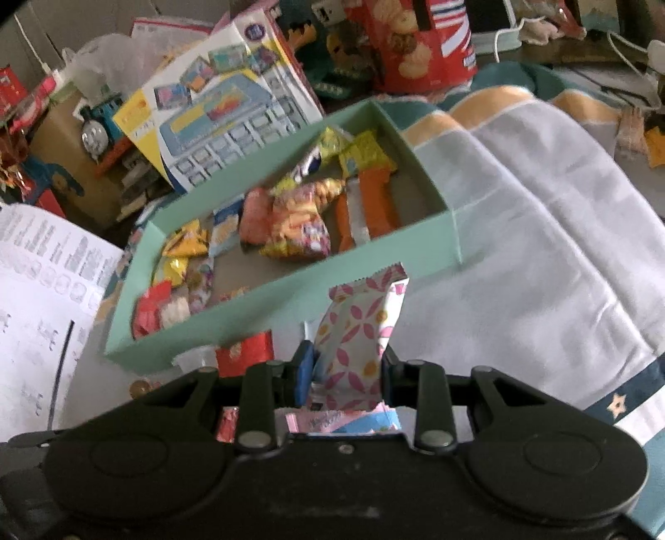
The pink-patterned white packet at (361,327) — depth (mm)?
124mm
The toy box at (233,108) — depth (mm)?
408mm
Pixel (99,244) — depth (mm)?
539mm
